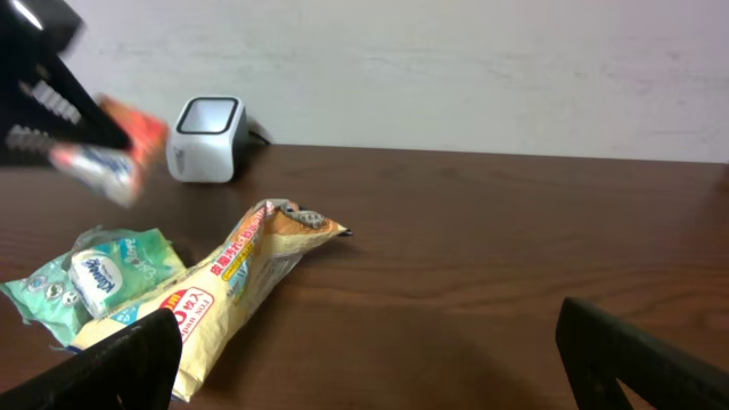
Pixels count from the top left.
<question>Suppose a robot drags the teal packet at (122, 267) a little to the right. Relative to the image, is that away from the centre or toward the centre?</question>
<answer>toward the centre</answer>
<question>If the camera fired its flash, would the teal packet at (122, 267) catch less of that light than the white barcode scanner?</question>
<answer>no</answer>
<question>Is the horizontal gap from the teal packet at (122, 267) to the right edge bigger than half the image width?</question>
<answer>yes</answer>
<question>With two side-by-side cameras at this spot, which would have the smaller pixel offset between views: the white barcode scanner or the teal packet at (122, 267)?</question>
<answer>the white barcode scanner</answer>
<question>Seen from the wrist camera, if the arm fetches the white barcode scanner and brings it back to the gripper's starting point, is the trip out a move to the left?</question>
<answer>yes</answer>
